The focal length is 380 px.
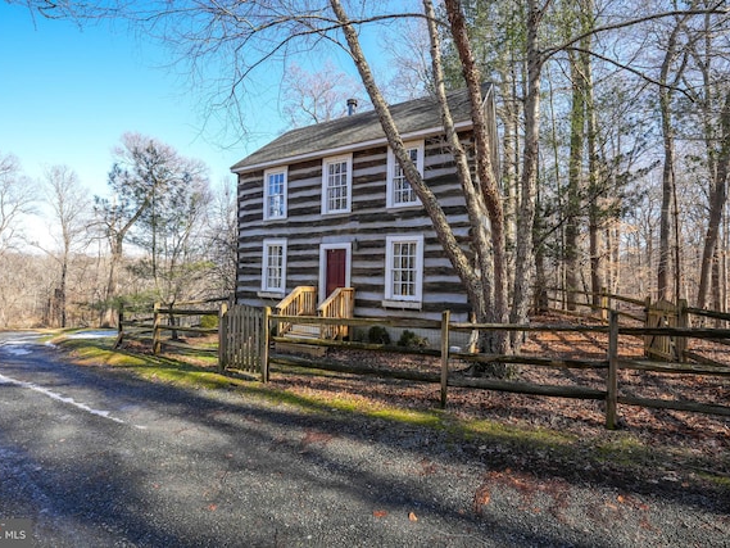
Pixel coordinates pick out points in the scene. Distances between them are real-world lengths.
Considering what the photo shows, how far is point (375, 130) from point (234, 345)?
8.01 meters

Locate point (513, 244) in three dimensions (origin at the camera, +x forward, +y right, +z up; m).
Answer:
(12.17, 4.73, 0.95)

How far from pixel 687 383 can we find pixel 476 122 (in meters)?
5.75

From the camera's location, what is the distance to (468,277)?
22.7ft

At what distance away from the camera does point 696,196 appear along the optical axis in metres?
21.5

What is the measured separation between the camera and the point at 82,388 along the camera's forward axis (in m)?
6.61

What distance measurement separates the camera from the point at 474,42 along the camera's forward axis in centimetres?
905

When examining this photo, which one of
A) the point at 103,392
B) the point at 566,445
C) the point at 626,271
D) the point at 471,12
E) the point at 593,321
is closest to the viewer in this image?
the point at 566,445

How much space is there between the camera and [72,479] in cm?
338

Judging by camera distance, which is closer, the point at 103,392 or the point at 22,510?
the point at 22,510

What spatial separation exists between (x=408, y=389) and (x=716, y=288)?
710 inches

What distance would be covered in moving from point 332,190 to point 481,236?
685 cm

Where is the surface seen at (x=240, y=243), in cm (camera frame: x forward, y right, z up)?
(1470, -494, 122)

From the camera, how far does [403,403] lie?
221 inches

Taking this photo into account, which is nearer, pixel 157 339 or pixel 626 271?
pixel 157 339

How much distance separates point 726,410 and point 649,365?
75cm

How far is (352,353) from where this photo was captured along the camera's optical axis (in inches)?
392

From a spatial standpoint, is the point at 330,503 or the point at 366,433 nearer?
the point at 330,503

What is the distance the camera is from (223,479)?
3.44 m

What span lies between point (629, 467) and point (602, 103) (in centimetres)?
809

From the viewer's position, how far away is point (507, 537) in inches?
106

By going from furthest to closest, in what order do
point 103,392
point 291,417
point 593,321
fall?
point 593,321 → point 103,392 → point 291,417

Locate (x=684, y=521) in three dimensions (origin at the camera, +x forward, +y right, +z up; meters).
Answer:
(2.90, 2.39, -1.85)
